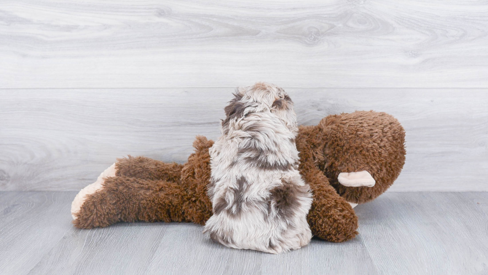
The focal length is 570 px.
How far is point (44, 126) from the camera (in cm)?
109.9
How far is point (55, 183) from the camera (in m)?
1.131
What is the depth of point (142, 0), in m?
1.037
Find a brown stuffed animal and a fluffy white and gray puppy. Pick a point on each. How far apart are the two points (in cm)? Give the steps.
Brown stuffed animal: pixel (322, 166), depth: about 96.2 cm
Fluffy white and gray puppy: pixel (258, 175), depth: about 88.1 cm
Difference in the image plane: about 10.7 cm
Depth difference = 96.2 - 88.1 = 8.1 cm
Straight-line distance = sqrt(difference in the image plane^2 + depth difference^2) = sqrt(10.7^2 + 8.1^2) = 13.4 cm
